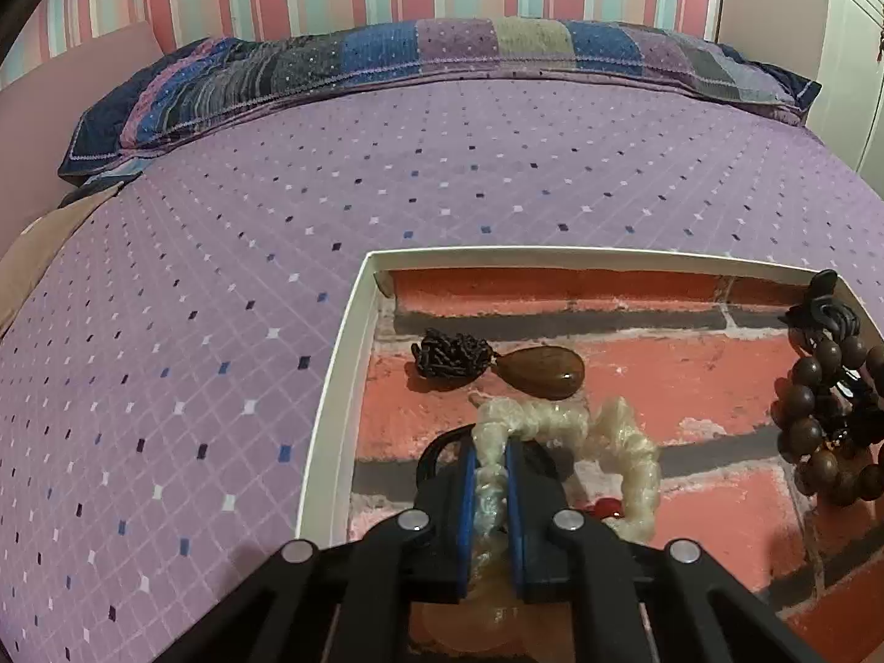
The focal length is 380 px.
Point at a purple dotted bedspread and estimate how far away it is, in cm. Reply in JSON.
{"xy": [167, 276], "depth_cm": 24.1}
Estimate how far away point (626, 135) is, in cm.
40.1
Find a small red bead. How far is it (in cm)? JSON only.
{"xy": [608, 506], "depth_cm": 12.3}
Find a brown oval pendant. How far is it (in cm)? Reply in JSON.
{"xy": [550, 373], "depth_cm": 16.6}
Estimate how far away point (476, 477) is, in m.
0.105
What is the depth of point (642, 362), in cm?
17.9
